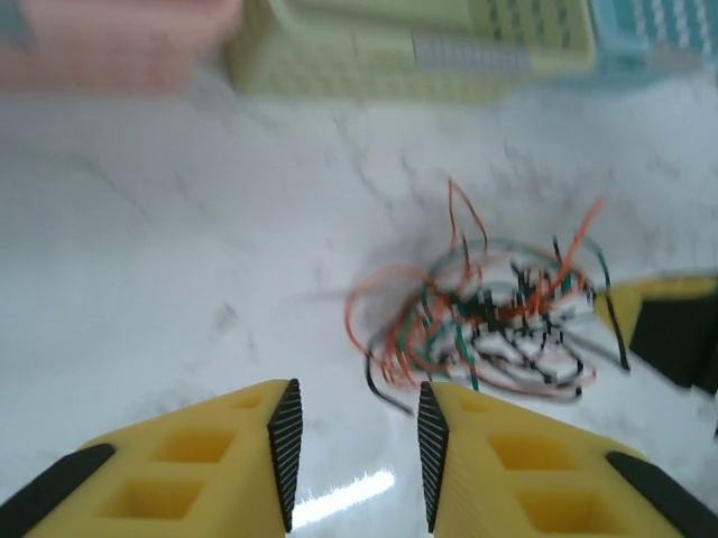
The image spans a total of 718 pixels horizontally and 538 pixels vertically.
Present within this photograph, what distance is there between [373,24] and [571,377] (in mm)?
303

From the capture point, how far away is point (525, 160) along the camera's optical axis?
1.141ft

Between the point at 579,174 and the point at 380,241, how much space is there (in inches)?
8.76

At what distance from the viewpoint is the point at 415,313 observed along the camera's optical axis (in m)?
0.279

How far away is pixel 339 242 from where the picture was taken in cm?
25.7

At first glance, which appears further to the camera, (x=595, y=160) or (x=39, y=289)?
(x=595, y=160)

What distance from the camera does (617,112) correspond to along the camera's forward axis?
0.425 meters

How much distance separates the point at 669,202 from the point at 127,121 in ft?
1.664

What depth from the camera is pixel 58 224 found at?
0.620 ft

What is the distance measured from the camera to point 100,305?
194mm

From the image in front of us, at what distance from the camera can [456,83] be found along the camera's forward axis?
264 mm

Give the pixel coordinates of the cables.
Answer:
(482, 319)

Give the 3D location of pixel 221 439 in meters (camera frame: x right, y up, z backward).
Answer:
(-0.022, -0.027, -0.069)

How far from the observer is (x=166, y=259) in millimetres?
209

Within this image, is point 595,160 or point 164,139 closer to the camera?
point 164,139

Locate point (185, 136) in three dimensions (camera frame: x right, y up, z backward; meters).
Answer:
(-0.086, 0.067, -0.219)

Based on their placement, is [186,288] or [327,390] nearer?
[186,288]
